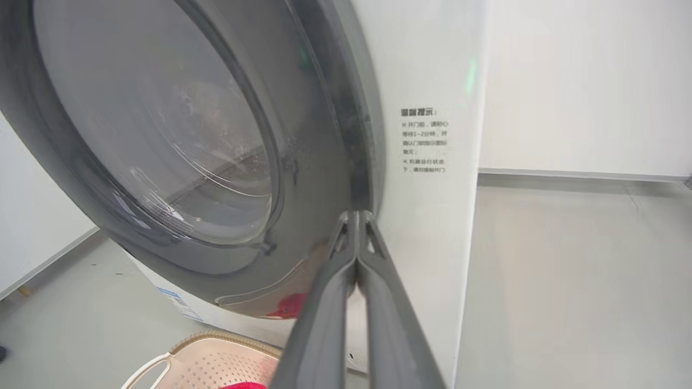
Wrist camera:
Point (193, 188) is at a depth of 34.2 cm.
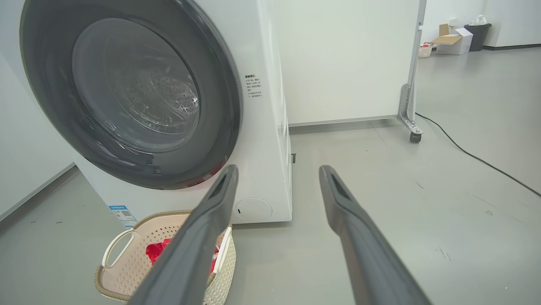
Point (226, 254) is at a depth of 41.5 cm.
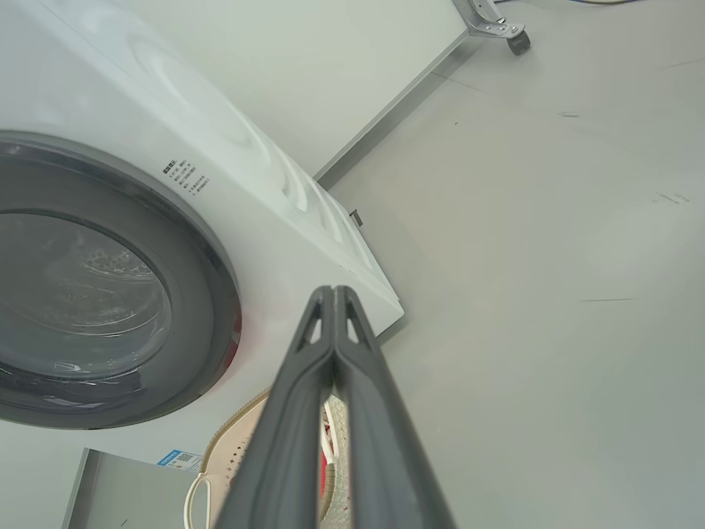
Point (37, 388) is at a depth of 47.7 cm.
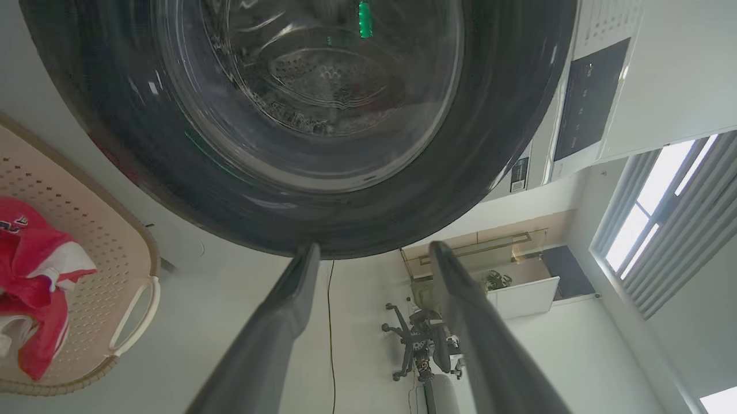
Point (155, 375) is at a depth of 46.0 cm.
